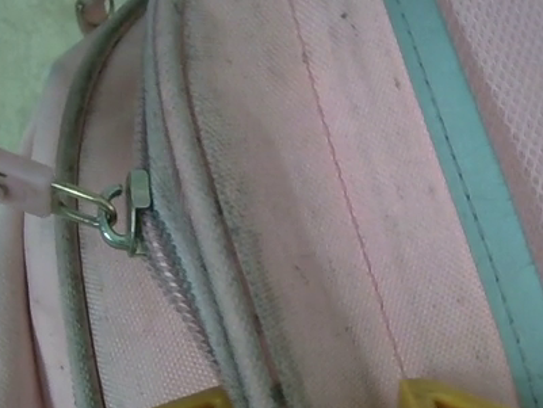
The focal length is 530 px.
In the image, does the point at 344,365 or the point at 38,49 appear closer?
the point at 344,365

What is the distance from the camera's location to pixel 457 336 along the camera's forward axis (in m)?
0.090

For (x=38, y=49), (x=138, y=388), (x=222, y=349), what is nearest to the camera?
(x=222, y=349)

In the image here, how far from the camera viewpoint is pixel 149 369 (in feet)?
0.346

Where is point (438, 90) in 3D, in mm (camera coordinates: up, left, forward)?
(21, -31, 95)

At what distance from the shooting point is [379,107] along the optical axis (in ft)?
0.323

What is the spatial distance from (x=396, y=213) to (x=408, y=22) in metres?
0.036

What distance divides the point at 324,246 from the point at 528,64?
0.162 ft

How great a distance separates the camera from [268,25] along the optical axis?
10.2cm

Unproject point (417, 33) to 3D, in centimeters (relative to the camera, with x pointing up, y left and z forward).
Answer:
(3.2, -2.7, 9.8)

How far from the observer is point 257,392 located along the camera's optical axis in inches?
3.05

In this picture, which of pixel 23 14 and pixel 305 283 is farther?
pixel 23 14

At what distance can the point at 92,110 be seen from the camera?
120 mm

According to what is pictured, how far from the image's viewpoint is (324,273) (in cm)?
9.3

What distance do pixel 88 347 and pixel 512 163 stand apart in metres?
0.089

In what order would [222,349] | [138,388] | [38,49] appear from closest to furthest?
[222,349], [138,388], [38,49]

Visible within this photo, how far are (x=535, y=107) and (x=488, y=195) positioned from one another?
0.72 inches

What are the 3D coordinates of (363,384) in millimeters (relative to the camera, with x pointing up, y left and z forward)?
(-31, -16, 89)

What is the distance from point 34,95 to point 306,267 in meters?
0.220

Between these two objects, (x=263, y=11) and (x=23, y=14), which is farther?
(x=23, y=14)

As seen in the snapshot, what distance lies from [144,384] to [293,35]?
0.239ft

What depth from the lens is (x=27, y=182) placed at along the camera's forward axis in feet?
0.274

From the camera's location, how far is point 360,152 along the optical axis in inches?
3.87
